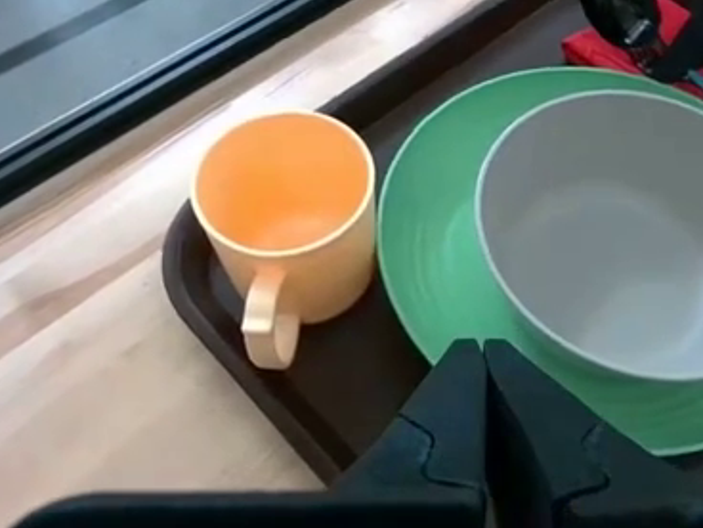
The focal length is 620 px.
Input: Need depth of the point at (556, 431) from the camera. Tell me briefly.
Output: I'd estimate 2.7 inches.
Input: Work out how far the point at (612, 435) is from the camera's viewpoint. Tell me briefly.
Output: Its depth is about 2.6 inches.
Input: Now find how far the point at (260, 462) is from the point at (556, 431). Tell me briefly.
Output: Around 11.1 inches.
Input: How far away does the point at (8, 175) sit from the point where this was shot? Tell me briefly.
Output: About 16.5 inches from the camera.
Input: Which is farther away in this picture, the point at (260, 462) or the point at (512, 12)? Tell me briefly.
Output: I'd go with the point at (512, 12).
